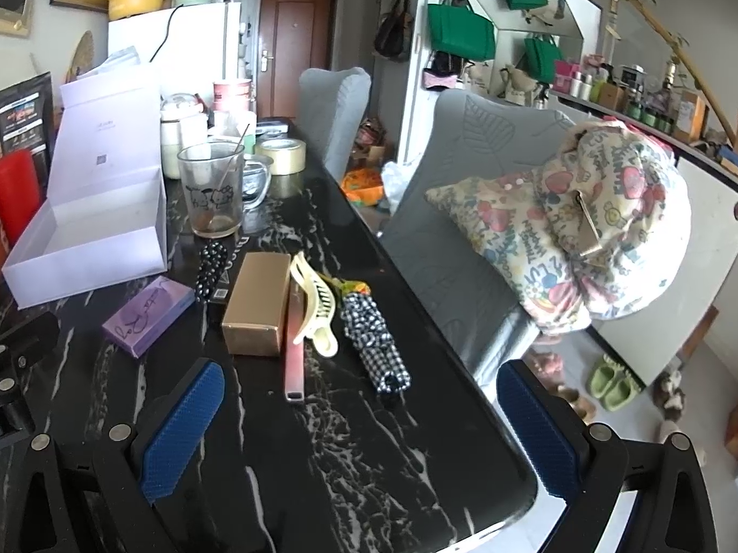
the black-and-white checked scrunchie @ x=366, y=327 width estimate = 2.9 cm.
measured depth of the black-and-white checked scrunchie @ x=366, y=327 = 27.0 cm.
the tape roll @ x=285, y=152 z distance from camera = 58.9 cm.
